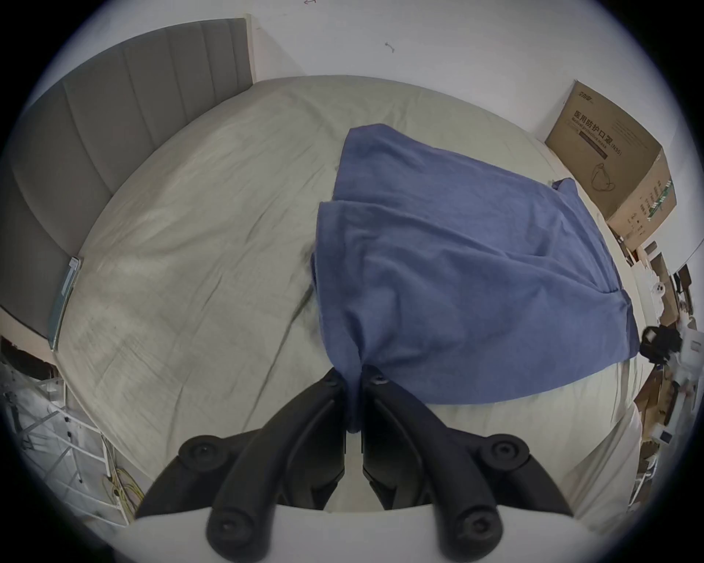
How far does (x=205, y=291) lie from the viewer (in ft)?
0.469

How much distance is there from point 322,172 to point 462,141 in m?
0.304

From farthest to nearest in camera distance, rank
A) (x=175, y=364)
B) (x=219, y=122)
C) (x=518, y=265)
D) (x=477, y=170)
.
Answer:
(x=219, y=122) > (x=477, y=170) > (x=518, y=265) > (x=175, y=364)

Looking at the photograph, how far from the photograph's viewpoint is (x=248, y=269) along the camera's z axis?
0.507 feet

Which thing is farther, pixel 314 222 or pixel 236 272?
pixel 314 222

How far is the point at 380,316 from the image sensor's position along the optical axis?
141mm

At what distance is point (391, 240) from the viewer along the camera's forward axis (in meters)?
0.172

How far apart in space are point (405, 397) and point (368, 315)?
2.74 inches

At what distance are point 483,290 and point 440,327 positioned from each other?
5.8cm

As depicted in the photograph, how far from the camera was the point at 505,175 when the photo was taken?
0.840ft

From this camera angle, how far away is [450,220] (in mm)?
195

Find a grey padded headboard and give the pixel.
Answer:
(95, 153)

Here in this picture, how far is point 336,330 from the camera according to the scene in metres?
0.134

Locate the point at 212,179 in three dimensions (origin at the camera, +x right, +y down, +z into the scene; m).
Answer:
(-0.178, -0.132, 0.207)

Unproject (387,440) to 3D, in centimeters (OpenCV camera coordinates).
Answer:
(1.4, 6.1, 6.5)

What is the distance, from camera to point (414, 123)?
1.039 ft

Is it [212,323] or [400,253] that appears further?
[400,253]

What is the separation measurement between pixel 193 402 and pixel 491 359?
230 mm
